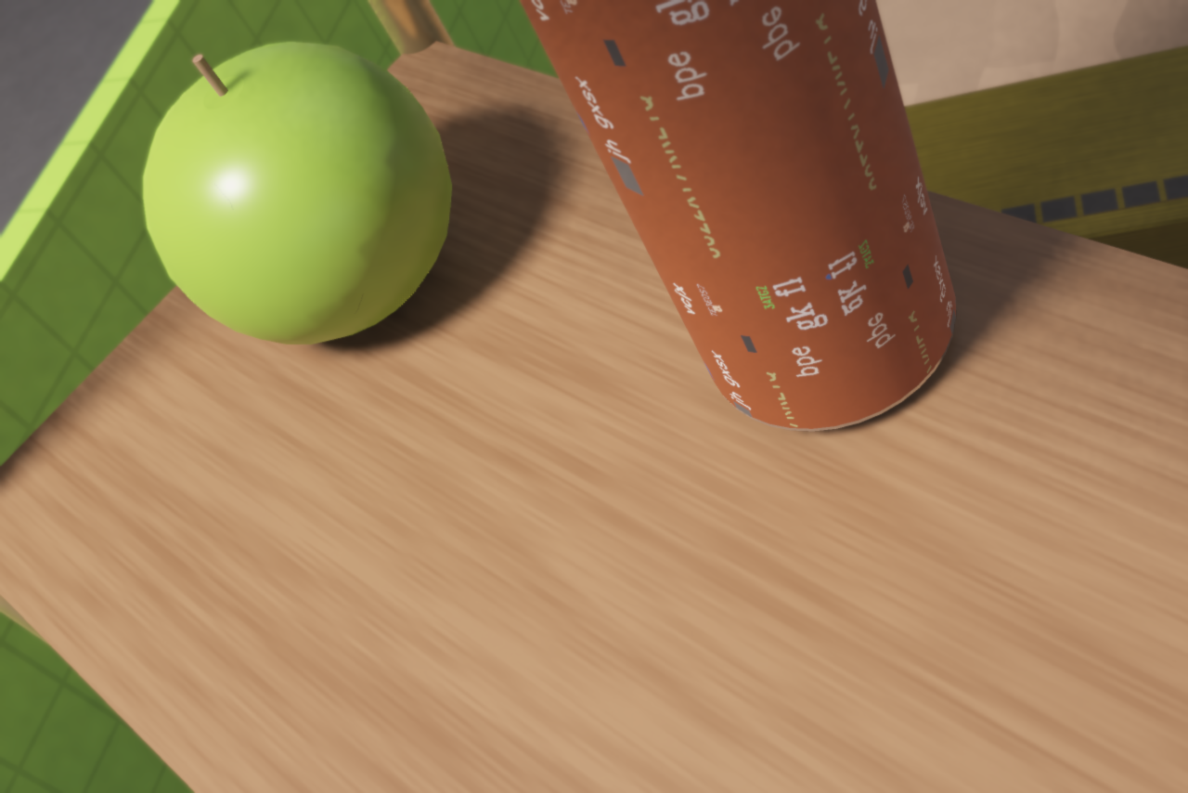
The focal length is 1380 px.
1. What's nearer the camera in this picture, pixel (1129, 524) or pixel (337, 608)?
pixel (1129, 524)
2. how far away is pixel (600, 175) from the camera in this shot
35.1 cm
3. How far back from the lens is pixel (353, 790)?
27.0 cm
